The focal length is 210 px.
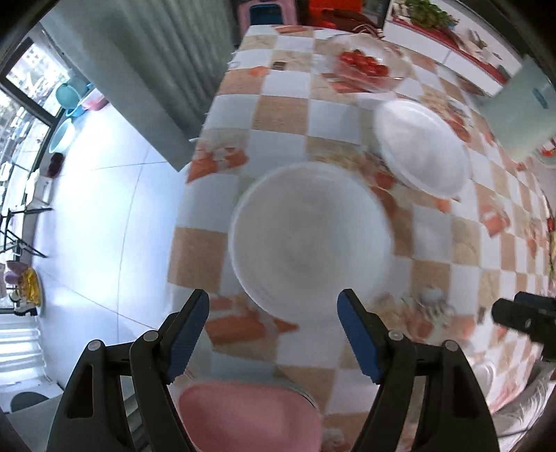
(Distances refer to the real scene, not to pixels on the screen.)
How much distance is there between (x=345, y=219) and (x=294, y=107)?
5.82 inches

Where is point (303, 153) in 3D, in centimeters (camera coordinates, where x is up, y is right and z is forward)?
(8.5, 3.0, 20.6)

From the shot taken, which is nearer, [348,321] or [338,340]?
[348,321]

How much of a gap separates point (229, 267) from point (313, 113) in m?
0.192

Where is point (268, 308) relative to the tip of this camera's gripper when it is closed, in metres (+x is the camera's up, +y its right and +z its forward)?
(-0.015, -0.004, 0.013)

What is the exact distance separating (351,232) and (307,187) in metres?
0.052

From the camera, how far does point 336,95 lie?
21.9cm

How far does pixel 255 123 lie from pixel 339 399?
12.13 inches

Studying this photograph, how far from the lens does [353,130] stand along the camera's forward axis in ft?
0.685

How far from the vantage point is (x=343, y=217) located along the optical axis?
17.2 cm

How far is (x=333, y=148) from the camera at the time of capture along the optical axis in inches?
8.10

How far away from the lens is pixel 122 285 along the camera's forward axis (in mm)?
705

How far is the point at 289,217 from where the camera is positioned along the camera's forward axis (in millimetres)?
186

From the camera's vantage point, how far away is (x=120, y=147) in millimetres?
840

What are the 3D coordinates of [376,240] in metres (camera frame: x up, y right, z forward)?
(-0.003, 0.077, 0.148)

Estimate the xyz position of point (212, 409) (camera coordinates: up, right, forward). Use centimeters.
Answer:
(-14.2, -5.1, 12.7)

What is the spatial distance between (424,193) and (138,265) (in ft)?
2.921

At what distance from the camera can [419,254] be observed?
0.599 feet

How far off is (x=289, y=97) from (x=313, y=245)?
0.180 metres

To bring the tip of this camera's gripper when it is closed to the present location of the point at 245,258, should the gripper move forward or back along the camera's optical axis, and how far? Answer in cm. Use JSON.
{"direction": "forward", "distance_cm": 2.6}

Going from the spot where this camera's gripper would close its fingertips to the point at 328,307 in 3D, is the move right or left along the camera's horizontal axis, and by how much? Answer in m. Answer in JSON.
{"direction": "right", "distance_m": 0.042}

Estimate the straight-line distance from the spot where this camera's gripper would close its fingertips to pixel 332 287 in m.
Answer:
0.063

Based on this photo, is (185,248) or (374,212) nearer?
(374,212)

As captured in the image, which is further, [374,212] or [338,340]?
[338,340]

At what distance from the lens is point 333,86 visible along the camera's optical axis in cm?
22.2

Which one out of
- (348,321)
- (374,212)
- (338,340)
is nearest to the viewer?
(348,321)

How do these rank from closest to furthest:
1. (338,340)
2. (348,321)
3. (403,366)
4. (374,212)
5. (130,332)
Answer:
1. (403,366)
2. (348,321)
3. (374,212)
4. (338,340)
5. (130,332)
